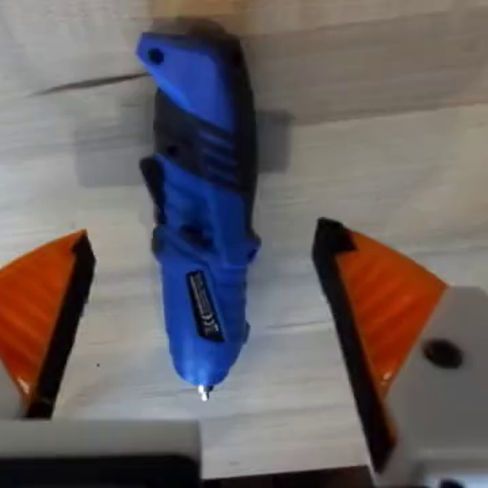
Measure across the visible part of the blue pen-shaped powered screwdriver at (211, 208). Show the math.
Physical span ≈ 4.8 cm
Edge pixels: (155, 211), (252, 207)
Span in pixels = √((252 − 155)² + (211 − 207)²) = 97 px
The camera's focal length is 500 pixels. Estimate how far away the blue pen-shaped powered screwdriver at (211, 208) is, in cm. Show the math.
Depth = focal length × physical span ÷ span in pixels = 500 × 4.8 ÷ 97 = 24.7 cm
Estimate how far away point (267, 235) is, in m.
0.30
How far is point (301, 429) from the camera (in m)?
0.39
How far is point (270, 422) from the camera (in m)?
0.38
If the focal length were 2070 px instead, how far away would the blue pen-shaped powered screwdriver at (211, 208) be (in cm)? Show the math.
Depth = focal length × physical span ÷ span in pixels = 2070 × 4.8 ÷ 97 = 102.4 cm
